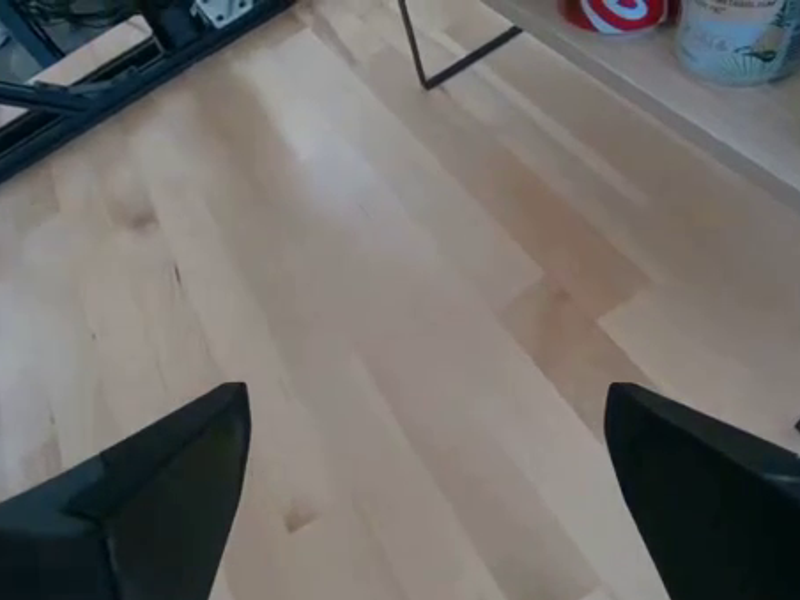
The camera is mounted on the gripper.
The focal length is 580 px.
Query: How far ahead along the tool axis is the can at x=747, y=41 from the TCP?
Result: Around 15.7 cm to go.
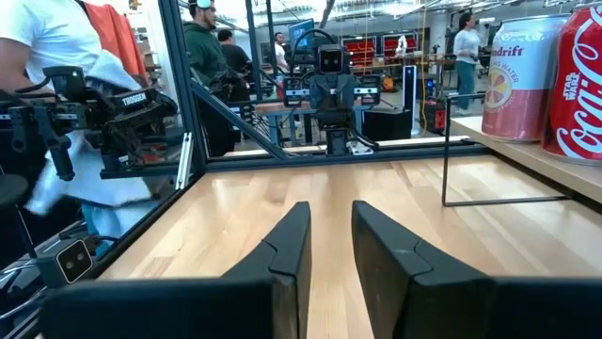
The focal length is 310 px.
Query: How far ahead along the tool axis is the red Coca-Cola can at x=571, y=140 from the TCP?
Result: Around 14.7 cm to go.
